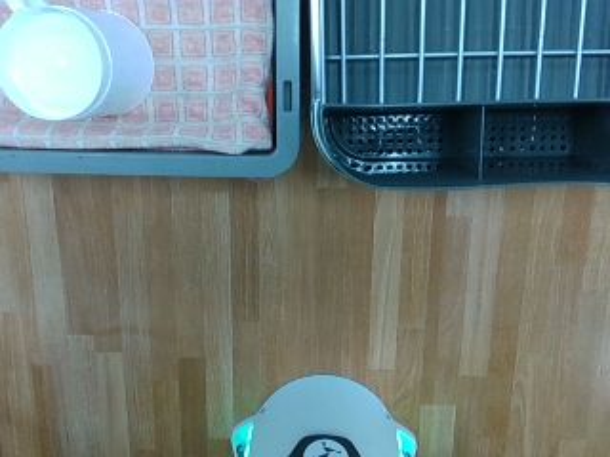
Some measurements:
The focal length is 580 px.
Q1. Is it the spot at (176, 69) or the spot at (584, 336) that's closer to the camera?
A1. spot at (176, 69)

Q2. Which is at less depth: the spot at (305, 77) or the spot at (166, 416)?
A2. spot at (305, 77)

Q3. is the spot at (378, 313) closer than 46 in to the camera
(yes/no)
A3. Yes

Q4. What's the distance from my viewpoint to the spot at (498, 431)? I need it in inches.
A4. 23.8

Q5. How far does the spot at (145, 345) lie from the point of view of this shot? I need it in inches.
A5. 22.8

